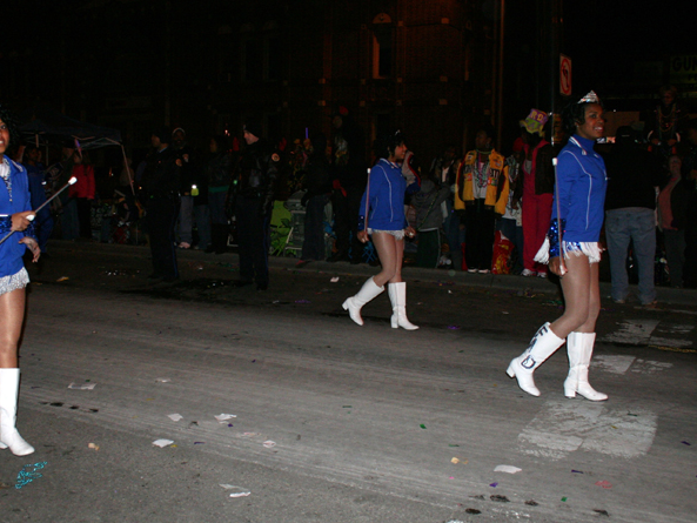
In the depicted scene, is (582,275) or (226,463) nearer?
(226,463)

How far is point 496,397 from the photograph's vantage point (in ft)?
18.3

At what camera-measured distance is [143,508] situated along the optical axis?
3.61 m

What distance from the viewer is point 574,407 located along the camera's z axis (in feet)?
17.6

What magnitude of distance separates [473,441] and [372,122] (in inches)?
1095

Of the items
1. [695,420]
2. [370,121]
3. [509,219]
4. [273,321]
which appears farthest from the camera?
[370,121]

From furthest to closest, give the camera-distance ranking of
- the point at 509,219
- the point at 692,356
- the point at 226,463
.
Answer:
the point at 509,219 → the point at 692,356 → the point at 226,463

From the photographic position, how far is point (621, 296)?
32.5 ft

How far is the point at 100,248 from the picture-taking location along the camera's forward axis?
15.8m

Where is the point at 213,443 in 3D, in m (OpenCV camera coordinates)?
(-0.84, 1.13, 4.50)

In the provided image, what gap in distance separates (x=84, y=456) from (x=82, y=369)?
2.08 meters

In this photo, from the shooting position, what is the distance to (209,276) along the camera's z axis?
1193 centimetres

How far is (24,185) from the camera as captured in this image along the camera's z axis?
177 inches

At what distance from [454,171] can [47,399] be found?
9620 mm

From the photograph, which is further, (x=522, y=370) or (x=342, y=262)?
(x=342, y=262)

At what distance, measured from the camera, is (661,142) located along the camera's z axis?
11321 mm

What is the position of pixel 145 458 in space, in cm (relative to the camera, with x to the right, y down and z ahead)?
(-119, 115, 423)

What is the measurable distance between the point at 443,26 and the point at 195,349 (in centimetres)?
2565

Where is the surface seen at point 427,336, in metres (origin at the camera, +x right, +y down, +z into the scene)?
(0.82, 0.79, 7.73)

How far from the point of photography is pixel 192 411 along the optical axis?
16.8 feet

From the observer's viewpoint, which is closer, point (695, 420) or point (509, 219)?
point (695, 420)

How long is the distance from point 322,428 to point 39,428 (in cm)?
186

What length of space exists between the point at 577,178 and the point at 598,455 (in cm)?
198
